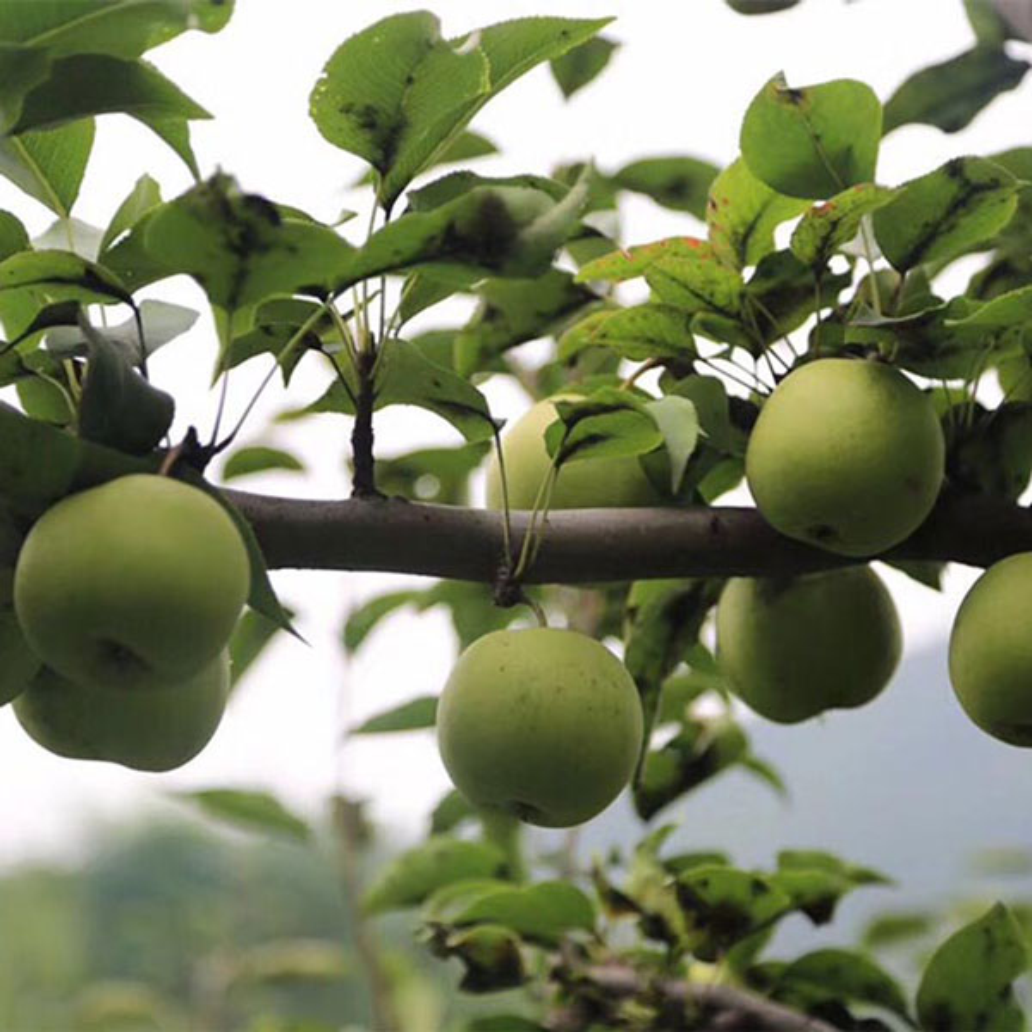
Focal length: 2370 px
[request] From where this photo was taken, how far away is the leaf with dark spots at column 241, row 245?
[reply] 0.829 m
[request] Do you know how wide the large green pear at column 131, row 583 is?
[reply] 0.079 m
